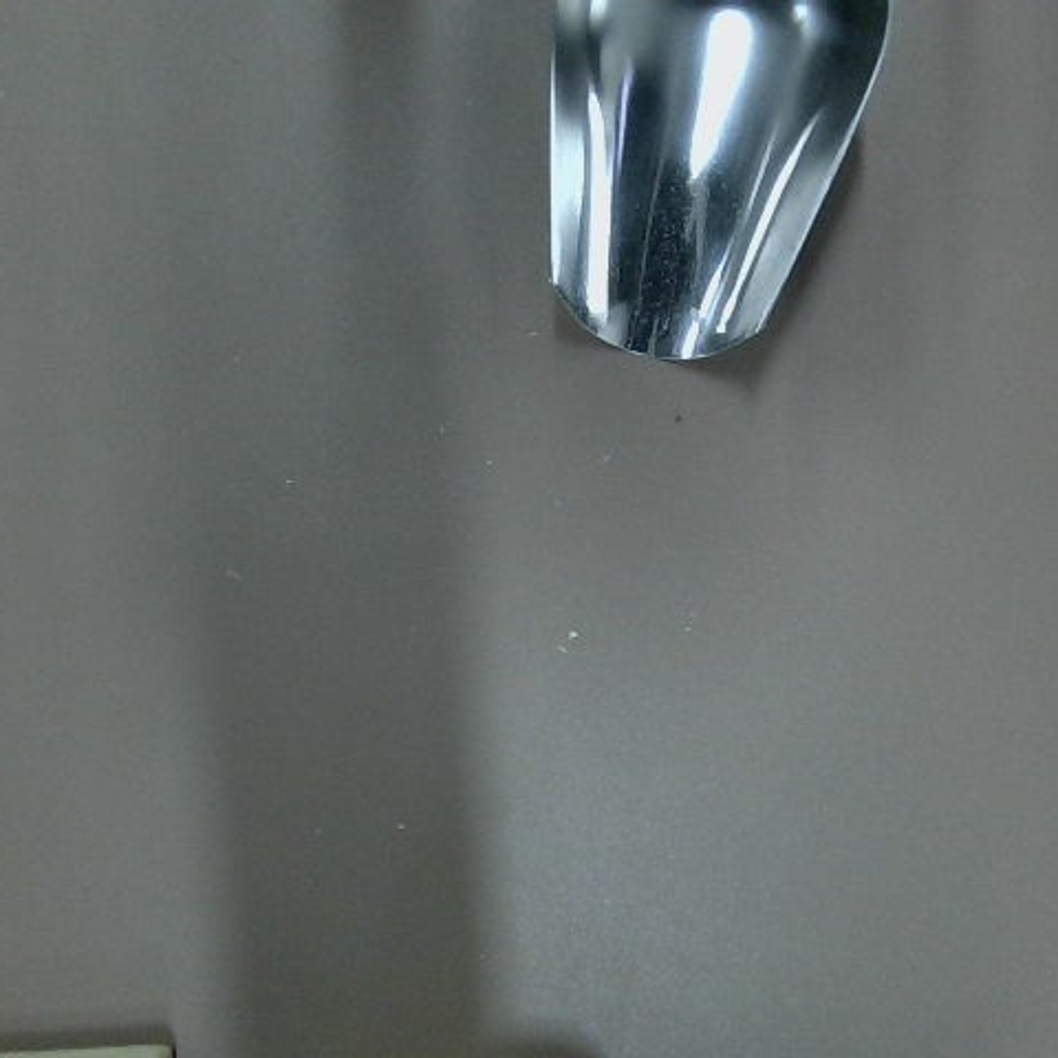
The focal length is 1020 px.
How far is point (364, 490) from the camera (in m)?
0.340
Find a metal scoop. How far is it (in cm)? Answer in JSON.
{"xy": [704, 115], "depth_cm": 30.6}
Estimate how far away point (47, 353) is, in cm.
33.8
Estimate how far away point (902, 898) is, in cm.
34.7
